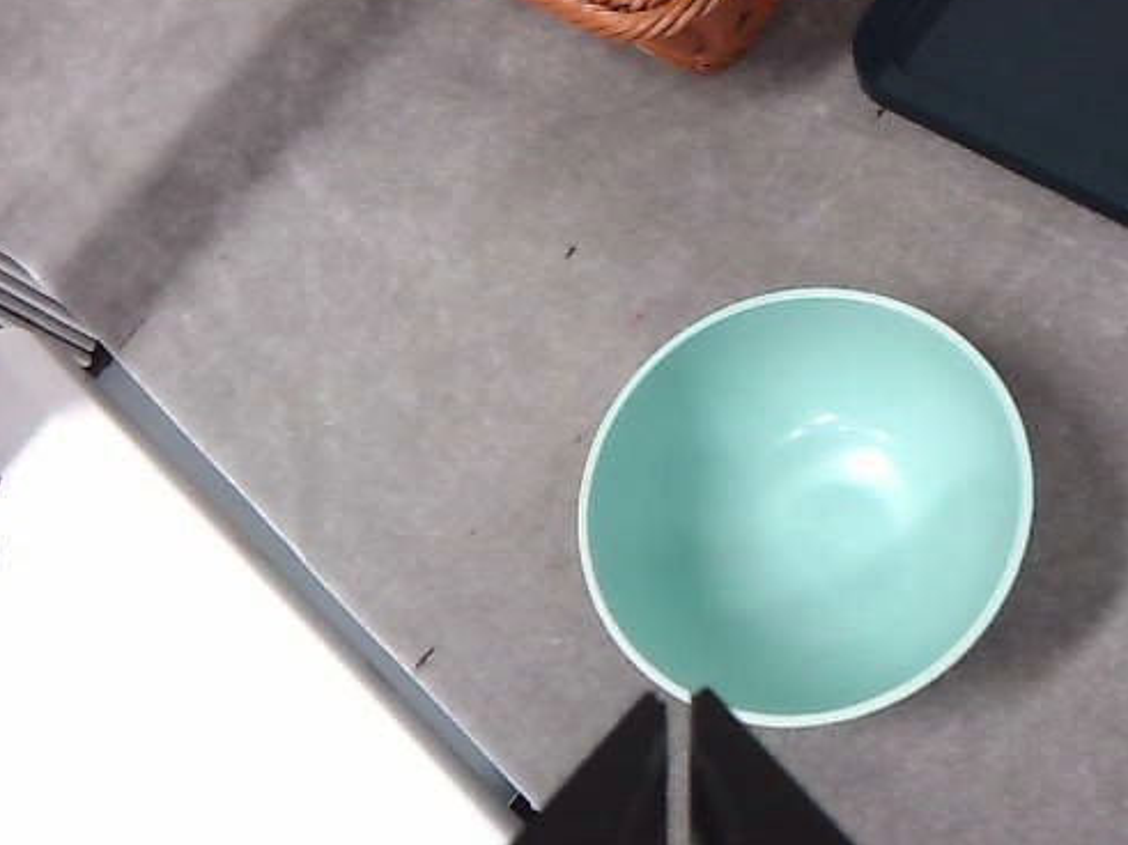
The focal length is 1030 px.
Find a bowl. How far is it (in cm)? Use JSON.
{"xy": [809, 506], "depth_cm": 32.4}
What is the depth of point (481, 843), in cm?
32.6
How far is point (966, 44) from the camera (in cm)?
35.7
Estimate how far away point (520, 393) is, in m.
0.378
